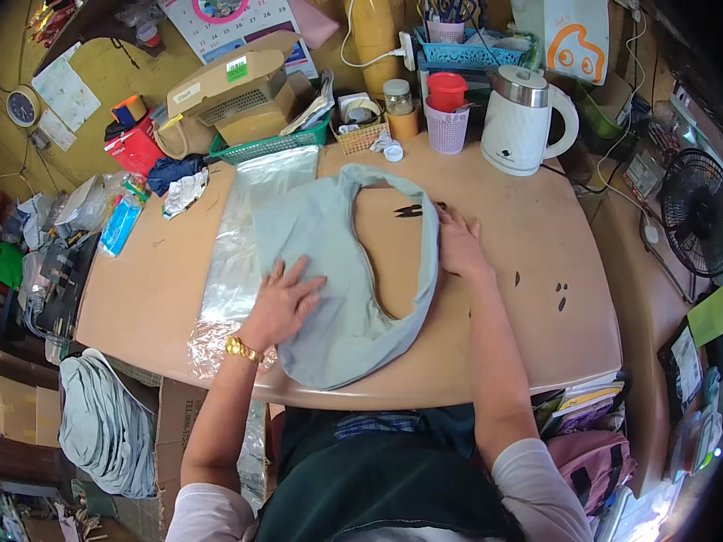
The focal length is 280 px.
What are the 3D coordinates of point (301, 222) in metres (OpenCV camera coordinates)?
(-0.107, -0.088, 0.491)

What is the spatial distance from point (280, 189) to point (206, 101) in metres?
0.278

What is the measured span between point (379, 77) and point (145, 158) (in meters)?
0.800

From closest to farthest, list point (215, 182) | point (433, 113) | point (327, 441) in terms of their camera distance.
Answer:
point (327, 441) → point (433, 113) → point (215, 182)

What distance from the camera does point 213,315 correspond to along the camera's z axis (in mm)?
477

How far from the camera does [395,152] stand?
57.4cm

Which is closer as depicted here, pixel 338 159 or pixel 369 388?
pixel 369 388

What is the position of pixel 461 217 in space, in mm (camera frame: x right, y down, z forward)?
(183, -97, 477)

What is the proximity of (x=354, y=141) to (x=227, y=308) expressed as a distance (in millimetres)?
449

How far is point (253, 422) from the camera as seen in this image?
2.273 feet

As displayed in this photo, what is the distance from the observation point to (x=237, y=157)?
0.644 metres

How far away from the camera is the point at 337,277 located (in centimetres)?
46.2

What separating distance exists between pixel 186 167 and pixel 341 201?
54.1 cm

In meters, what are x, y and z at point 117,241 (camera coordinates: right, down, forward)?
(-0.787, -0.101, 0.642)

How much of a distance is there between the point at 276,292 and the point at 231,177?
0.456 m

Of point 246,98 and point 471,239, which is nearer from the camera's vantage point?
point 471,239

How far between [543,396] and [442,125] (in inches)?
21.76

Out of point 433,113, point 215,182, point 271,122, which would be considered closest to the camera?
point 433,113

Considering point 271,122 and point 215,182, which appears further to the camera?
point 215,182

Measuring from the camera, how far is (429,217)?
16.08 inches

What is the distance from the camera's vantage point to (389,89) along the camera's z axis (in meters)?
0.510

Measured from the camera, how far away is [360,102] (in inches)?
21.81

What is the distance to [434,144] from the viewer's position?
567 millimetres
